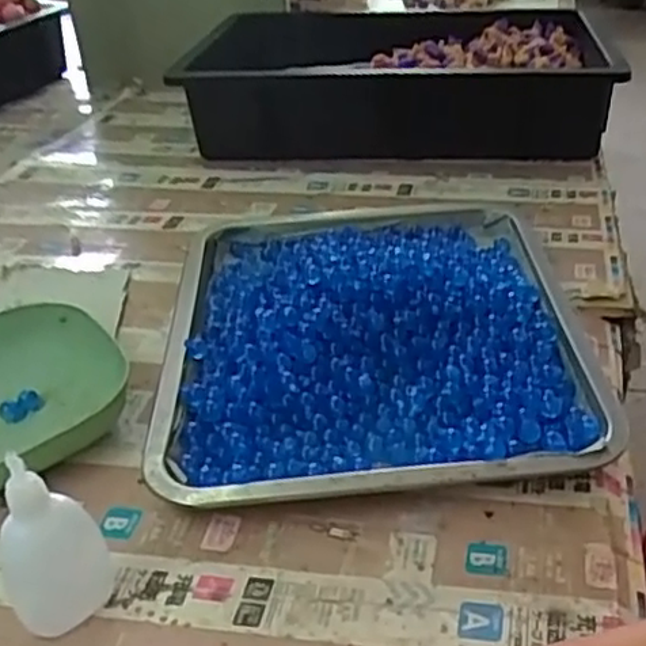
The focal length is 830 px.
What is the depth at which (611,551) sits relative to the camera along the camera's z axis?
39.3 centimetres

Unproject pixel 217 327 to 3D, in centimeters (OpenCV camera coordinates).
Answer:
(-6.8, 0.3, 54.9)

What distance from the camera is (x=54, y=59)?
114.8 centimetres

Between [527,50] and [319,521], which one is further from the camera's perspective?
[527,50]

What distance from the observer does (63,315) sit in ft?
1.835

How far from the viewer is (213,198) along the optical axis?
77.7 centimetres

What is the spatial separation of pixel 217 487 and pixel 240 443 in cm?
4.1

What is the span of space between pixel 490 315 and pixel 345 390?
4.26 inches

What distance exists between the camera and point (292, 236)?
655 mm

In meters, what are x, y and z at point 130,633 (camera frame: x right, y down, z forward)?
(-0.087, 0.142, 0.384)

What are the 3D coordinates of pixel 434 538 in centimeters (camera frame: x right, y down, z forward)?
(5.7, 10.9, 41.2)

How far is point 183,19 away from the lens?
3.784 feet

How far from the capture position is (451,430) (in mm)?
450

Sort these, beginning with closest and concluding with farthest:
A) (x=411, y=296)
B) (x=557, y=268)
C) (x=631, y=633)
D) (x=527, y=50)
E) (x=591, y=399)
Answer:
1. (x=631, y=633)
2. (x=591, y=399)
3. (x=411, y=296)
4. (x=557, y=268)
5. (x=527, y=50)

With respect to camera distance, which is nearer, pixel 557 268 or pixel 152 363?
pixel 152 363

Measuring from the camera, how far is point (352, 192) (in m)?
0.774

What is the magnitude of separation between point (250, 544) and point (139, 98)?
0.785 metres

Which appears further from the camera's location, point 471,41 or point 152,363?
point 471,41

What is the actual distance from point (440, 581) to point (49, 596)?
178mm

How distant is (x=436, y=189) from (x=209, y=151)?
270 millimetres

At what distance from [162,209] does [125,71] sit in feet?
1.878

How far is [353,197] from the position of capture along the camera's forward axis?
766 millimetres

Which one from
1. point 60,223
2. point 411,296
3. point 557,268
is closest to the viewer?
point 411,296
